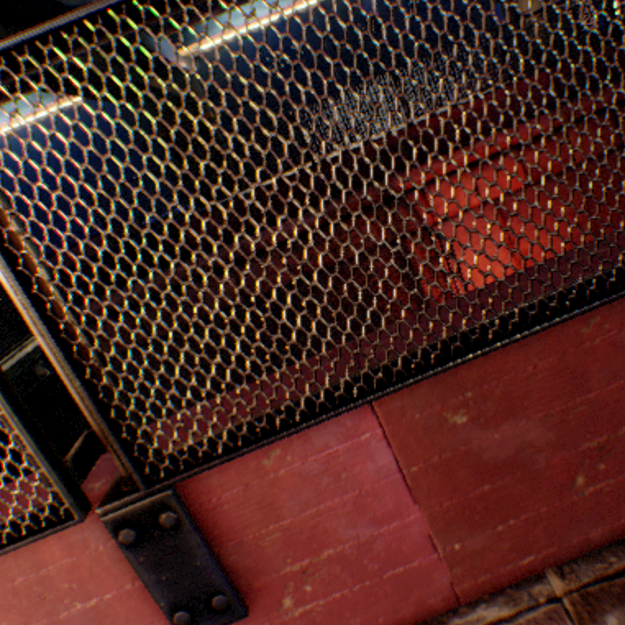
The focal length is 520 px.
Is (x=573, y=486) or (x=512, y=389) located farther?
(x=573, y=486)

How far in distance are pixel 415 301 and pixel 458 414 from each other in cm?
1122

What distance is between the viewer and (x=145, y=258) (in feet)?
41.2

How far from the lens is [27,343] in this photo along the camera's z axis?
1197cm

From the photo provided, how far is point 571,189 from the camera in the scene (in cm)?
134

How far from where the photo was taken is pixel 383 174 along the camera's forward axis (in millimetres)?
11911

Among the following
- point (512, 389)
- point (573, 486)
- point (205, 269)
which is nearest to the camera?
point (512, 389)

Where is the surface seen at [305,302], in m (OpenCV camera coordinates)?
(-0.01, -0.03, 1.44)

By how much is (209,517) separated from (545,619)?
1.22 metres

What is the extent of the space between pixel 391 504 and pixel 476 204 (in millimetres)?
11177

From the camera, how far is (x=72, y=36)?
48.3 inches

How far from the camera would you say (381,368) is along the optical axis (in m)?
1.51

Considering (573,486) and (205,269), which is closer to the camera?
(573,486)

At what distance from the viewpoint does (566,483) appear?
1.86 m

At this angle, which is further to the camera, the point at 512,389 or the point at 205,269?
the point at 205,269

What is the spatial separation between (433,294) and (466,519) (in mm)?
11153

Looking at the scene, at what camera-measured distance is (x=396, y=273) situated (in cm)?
1253

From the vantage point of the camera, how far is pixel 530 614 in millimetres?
1868

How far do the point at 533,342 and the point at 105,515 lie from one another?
1.47m

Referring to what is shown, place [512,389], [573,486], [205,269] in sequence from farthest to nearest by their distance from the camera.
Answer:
[205,269]
[573,486]
[512,389]

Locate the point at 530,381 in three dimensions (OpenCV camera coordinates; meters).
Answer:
(0.74, 0.23, 1.73)

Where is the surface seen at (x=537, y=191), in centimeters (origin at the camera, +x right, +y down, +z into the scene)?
(61, -33, 134)

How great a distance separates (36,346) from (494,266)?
10.8 m
